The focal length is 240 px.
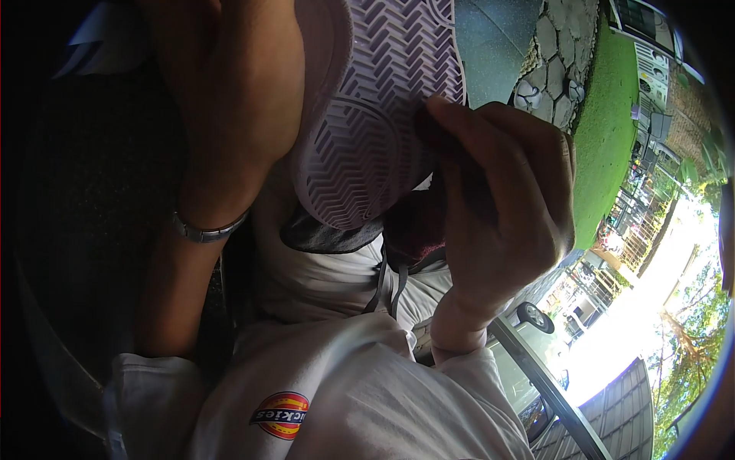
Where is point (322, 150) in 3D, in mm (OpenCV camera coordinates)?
(-24, -39, 101)

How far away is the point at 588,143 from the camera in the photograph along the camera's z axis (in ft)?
3.249

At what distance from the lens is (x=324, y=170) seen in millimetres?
111

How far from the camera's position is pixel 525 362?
3.363ft

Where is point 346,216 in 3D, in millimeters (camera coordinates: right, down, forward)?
(-20, -13, 157)

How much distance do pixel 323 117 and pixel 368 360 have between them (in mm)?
259

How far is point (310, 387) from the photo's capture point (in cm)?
16.5

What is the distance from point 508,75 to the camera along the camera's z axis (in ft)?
1.271

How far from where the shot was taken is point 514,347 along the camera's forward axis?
1059 mm

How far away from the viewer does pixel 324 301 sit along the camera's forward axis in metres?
0.327

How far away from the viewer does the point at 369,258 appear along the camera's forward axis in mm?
331

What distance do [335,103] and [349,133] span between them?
0.060 feet

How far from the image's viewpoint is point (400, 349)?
1.080ft

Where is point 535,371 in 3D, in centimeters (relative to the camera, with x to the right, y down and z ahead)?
(92.9, 78.8, 98.0)
